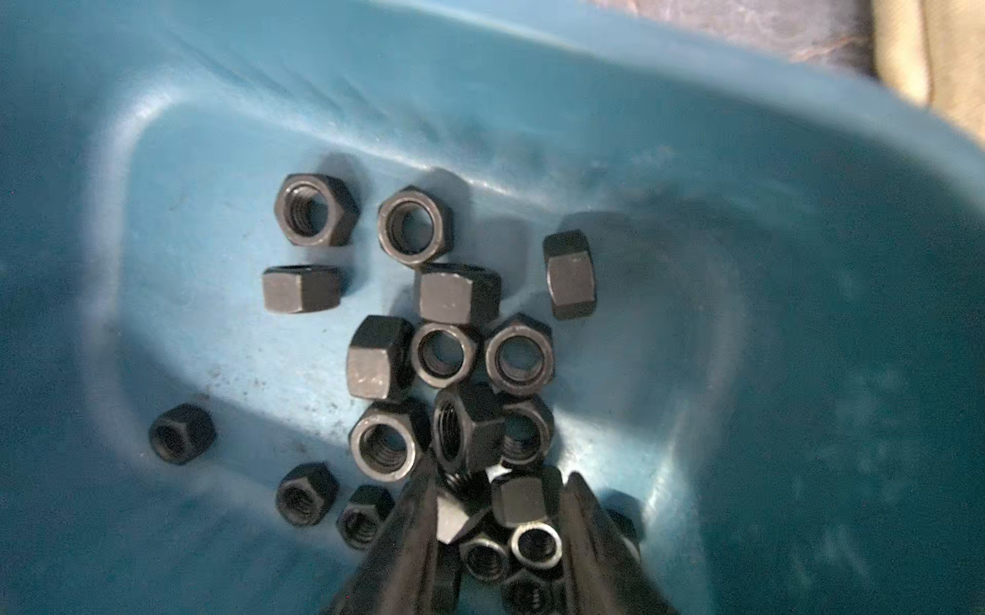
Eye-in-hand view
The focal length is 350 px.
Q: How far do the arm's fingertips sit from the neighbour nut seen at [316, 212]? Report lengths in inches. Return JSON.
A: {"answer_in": 3.9}
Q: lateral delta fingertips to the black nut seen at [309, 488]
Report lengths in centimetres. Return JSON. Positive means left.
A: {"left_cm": 6.6}
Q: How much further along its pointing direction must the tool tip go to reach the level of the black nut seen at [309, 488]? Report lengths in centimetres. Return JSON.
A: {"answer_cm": 1.8}
